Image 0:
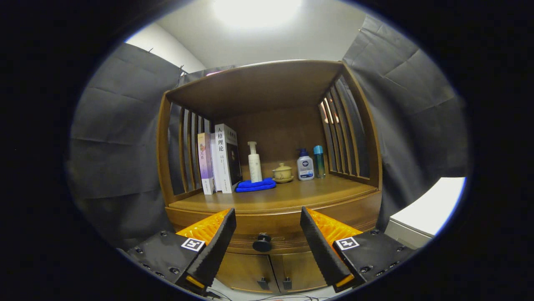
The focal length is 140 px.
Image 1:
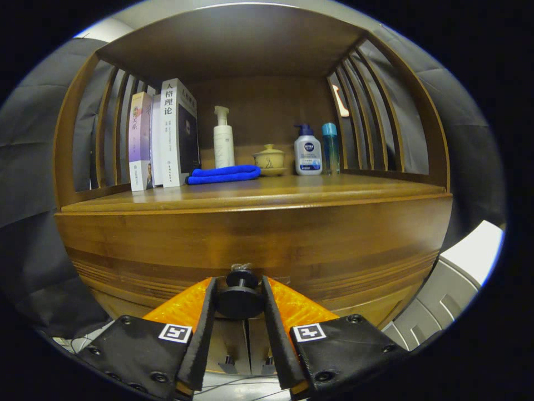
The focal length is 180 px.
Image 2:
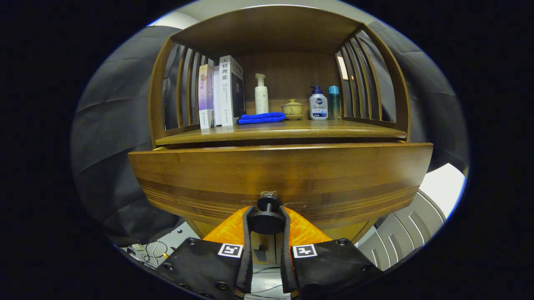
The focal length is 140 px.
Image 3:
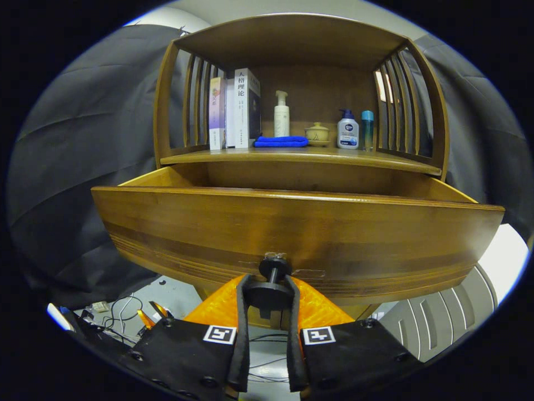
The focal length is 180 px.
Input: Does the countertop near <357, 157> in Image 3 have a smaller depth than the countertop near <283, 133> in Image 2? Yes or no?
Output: No.
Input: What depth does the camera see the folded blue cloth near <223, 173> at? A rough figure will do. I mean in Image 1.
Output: 33cm.
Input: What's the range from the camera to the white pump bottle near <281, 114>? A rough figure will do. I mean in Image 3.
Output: 46cm.
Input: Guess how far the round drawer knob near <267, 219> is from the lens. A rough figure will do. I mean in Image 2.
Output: 11cm.
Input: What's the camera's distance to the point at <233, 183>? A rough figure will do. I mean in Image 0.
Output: 45cm.
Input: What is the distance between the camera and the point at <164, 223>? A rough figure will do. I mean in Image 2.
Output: 64cm.
